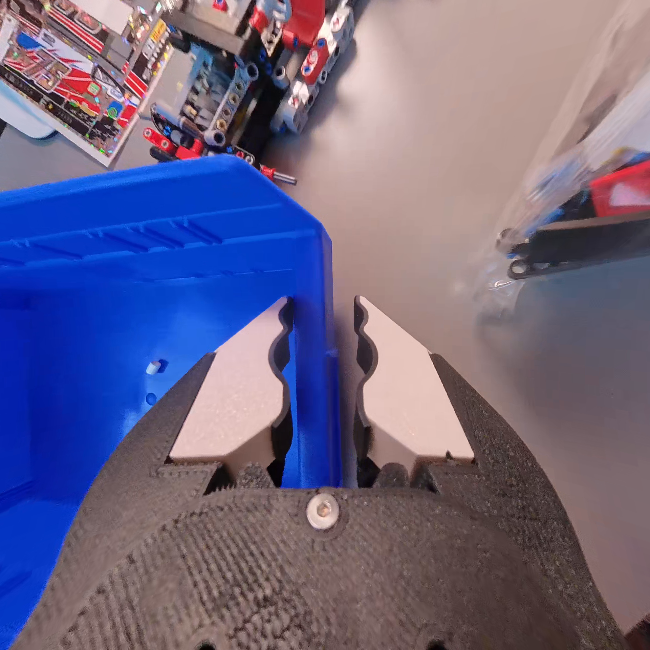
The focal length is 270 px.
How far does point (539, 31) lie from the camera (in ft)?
0.506

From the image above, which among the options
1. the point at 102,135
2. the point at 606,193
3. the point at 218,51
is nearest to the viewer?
the point at 606,193

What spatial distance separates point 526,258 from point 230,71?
0.641 feet

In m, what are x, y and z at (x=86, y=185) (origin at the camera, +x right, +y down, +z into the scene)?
(-0.086, -0.051, 0.099)

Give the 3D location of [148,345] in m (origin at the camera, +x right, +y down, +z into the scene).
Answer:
(-0.138, 0.016, 0.214)

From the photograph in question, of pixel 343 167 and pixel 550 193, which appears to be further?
pixel 343 167

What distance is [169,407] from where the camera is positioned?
7.5cm

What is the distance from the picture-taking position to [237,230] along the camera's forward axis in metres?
0.131

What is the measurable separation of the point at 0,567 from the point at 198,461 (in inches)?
10.10

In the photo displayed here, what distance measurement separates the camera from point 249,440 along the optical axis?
6.6 cm

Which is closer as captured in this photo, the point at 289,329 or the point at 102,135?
the point at 289,329

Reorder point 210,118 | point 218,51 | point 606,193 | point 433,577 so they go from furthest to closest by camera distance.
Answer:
point 210,118, point 218,51, point 606,193, point 433,577

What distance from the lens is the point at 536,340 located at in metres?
0.156

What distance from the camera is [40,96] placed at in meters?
0.228

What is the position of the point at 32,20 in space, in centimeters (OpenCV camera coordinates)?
(-23.9, -24.9, 22.3)

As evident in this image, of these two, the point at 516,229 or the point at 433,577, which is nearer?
the point at 433,577

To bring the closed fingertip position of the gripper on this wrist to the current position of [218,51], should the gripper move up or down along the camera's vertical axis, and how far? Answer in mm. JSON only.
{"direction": "up", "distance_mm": 129}

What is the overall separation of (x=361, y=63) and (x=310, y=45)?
1.38 inches

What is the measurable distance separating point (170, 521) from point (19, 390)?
0.300 metres

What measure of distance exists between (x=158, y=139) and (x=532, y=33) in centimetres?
23.4

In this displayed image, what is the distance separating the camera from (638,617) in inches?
5.71

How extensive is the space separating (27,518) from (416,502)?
326 mm

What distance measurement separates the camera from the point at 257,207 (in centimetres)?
11.2

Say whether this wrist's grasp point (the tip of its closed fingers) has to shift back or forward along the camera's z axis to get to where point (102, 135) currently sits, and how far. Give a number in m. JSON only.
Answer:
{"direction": "forward", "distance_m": 0.068}

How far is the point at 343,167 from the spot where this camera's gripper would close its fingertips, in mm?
95

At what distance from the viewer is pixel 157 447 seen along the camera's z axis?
65 mm

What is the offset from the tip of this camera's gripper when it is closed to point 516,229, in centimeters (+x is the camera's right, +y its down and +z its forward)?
(7.8, -2.5, -4.1)
